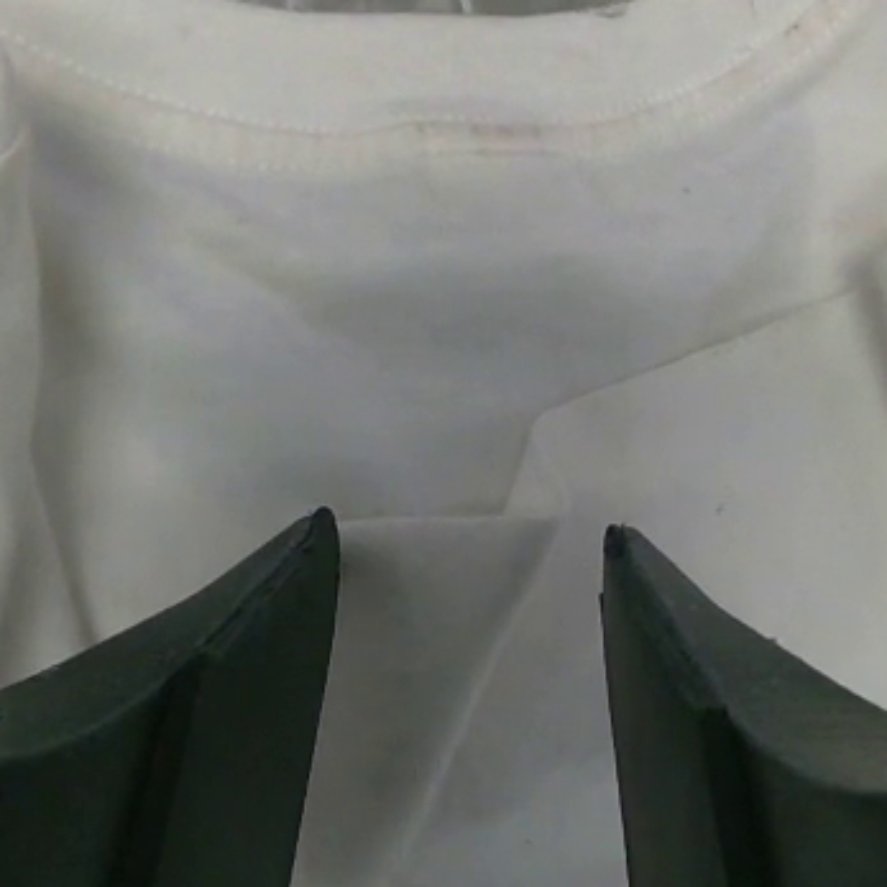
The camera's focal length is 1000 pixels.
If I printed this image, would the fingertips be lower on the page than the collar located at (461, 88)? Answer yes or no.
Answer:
yes
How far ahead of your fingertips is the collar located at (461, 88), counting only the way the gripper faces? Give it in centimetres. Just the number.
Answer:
7.6
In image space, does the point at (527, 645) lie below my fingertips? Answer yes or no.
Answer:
yes
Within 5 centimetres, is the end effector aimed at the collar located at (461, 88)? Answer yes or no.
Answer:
yes
